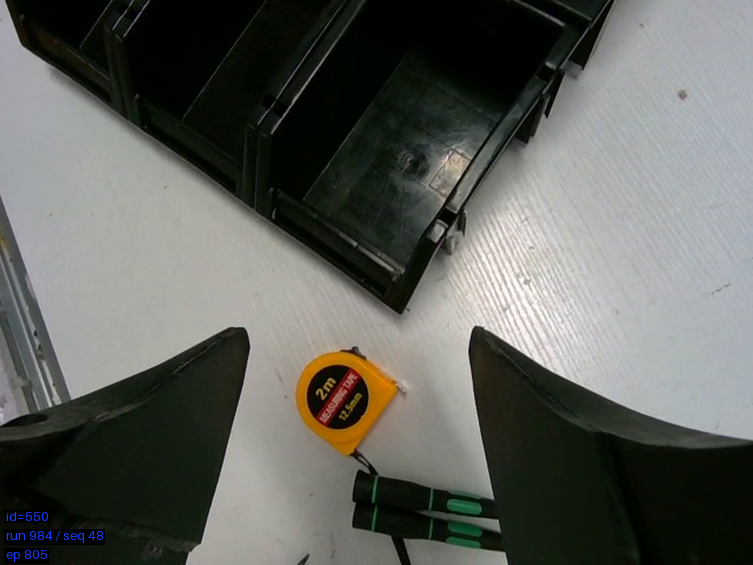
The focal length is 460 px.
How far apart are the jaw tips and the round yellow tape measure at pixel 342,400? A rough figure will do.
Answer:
6 inches.
